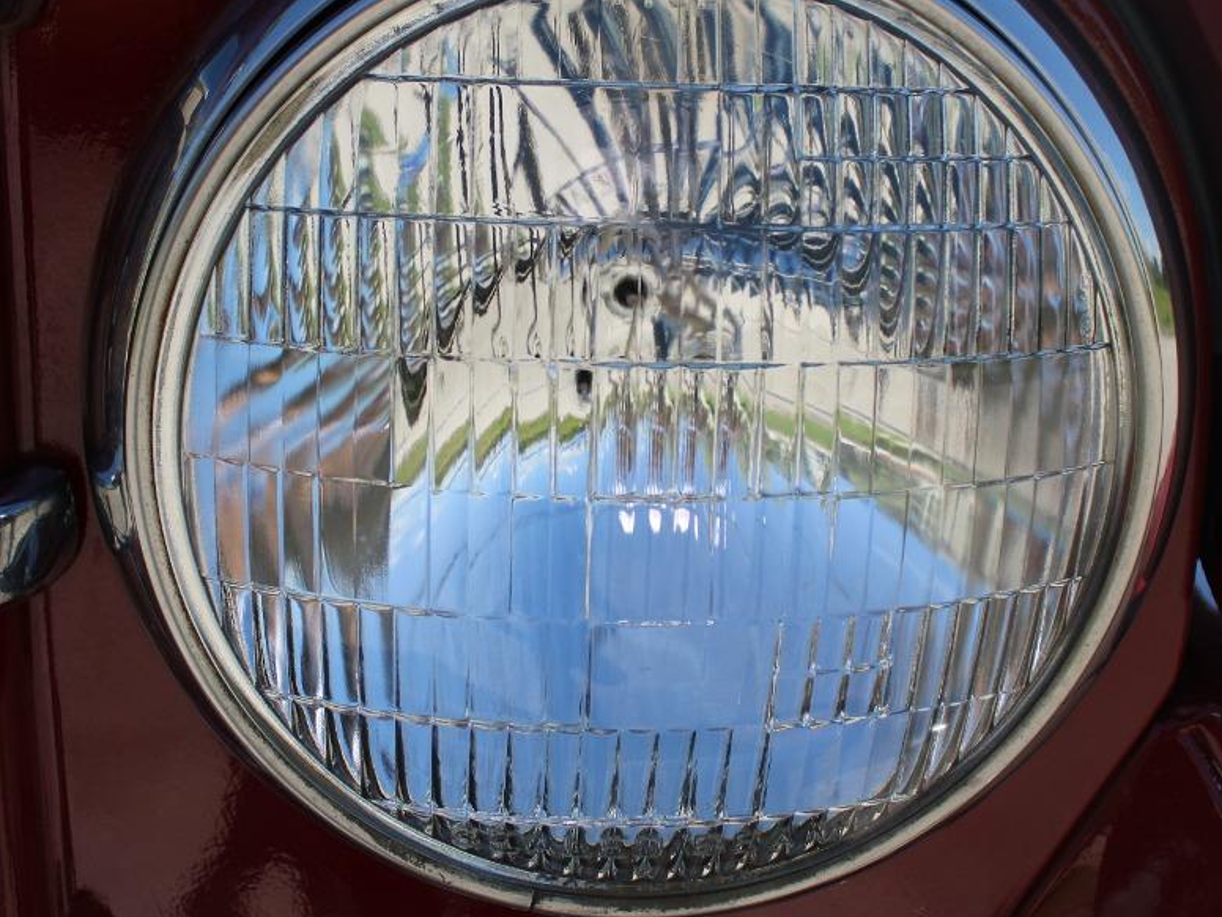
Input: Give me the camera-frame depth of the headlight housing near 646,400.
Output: Measured from the camera, the headlight housing near 646,400 is 426 mm away.
